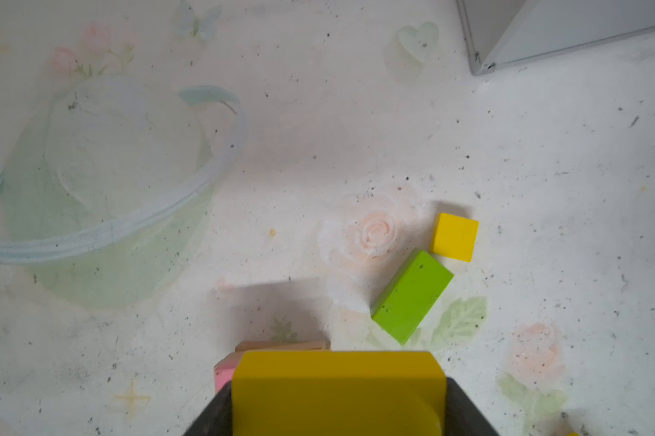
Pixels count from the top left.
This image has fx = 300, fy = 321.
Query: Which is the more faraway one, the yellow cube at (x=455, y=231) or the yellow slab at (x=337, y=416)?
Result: the yellow cube
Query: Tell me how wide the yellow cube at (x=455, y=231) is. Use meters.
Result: approximately 0.032 meters
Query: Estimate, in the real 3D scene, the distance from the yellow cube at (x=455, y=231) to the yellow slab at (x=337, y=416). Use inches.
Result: approximately 6.9 inches
